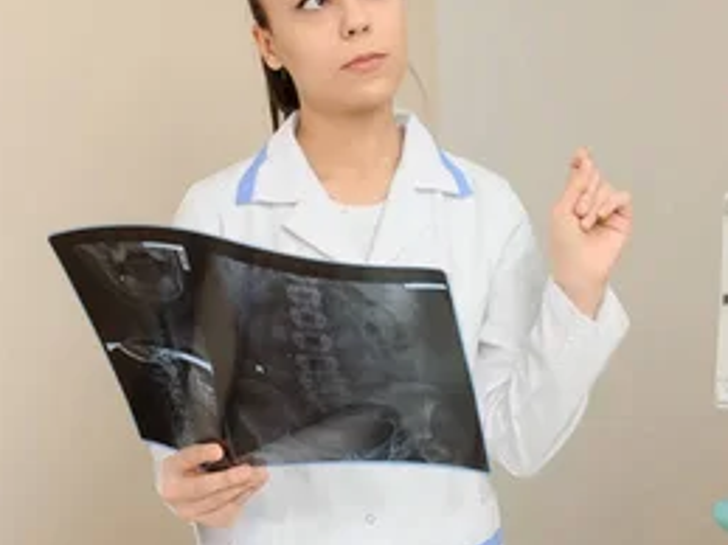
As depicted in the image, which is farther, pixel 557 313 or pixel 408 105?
pixel 408 105

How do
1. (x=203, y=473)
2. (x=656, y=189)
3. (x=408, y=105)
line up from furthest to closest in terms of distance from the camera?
1. (x=656, y=189)
2. (x=408, y=105)
3. (x=203, y=473)

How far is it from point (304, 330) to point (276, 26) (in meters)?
0.42

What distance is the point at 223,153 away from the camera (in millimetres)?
2327

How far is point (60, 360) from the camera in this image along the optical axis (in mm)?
2162

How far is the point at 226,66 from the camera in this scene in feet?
7.65

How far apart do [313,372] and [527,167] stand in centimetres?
137

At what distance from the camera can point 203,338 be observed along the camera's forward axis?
1.30 m

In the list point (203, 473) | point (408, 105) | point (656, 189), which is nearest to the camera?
point (203, 473)

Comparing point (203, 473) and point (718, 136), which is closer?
point (203, 473)

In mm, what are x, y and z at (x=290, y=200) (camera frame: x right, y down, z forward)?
(-70, -70, 1560)

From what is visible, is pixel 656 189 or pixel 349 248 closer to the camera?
pixel 349 248

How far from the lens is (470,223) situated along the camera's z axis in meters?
1.56

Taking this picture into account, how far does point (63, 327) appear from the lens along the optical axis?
2165 millimetres

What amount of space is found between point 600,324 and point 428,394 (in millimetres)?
202

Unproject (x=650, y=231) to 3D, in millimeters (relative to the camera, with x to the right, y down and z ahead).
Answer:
(513, -73, 2826)

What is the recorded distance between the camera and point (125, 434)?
87.5 inches

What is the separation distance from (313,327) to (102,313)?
0.19 metres

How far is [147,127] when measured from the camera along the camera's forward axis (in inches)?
88.9

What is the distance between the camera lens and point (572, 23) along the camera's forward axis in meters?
2.69

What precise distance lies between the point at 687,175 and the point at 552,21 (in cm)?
44

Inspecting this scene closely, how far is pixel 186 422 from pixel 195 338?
0.29 feet

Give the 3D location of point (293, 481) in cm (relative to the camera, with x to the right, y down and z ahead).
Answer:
(-7, 20, 149)
